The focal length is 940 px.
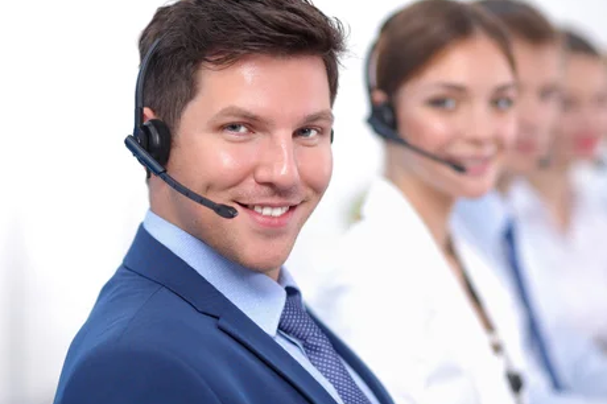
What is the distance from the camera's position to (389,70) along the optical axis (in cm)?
146

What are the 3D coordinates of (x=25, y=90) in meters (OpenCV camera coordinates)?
(-0.47, -0.19, 1.60)

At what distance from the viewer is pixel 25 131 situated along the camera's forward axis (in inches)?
62.8

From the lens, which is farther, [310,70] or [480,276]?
[480,276]

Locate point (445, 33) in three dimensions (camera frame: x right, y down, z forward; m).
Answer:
(0.21, -0.25, 1.43)

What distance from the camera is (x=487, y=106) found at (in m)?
1.48

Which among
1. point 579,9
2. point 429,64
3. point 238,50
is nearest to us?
point 238,50

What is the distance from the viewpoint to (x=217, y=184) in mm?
945

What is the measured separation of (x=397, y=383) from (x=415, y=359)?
0.05 meters

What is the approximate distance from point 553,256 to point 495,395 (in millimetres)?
908

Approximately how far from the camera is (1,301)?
5.38 feet

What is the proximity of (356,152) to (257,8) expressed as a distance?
1.19 metres

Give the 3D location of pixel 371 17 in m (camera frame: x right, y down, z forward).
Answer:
(0.13, -0.36, 1.85)

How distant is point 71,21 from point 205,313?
35.6 inches

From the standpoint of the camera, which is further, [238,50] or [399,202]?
[399,202]

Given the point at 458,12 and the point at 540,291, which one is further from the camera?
the point at 540,291

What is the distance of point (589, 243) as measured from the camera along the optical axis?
2.38 m

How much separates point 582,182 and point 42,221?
1702 millimetres

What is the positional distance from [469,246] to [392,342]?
1.41 ft

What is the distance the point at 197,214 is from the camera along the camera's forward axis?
0.96 meters

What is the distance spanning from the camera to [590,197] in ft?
9.17

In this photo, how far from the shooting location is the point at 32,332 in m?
1.66

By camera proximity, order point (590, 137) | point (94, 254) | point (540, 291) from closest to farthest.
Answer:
point (94, 254) → point (540, 291) → point (590, 137)
